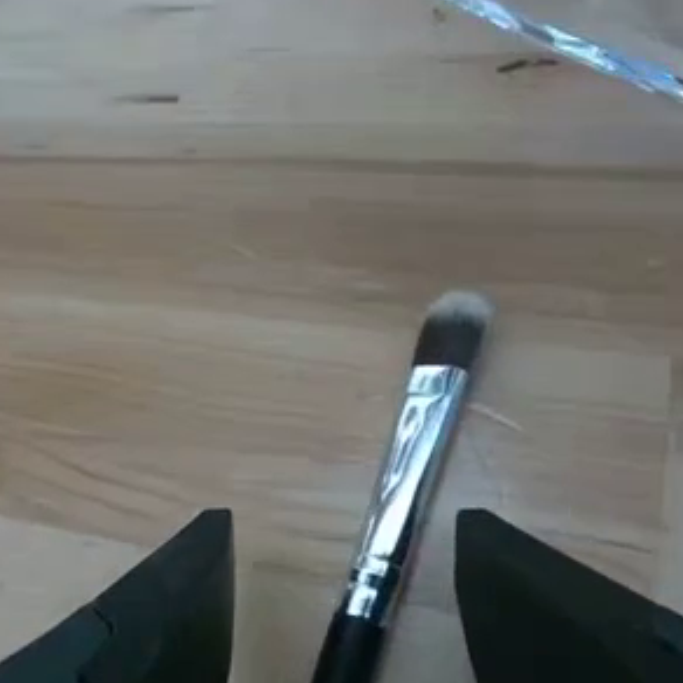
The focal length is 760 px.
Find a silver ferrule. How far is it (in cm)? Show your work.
Location: (436, 382)
Opposite edges: (364, 617), (444, 365)
Apparent span = sqrt((444 - 364)^2 + (617 - 365)^2) = 264 px
Physical span ≈ 3.7 cm
Distance from the camera = focal length * physical span / apparent span = 760 * 3.7 / 264 = 10.7 cm
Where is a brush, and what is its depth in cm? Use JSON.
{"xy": [454, 321], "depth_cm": 11.2}
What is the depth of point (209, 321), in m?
0.123
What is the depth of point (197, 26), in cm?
14.9
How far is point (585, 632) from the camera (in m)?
0.070
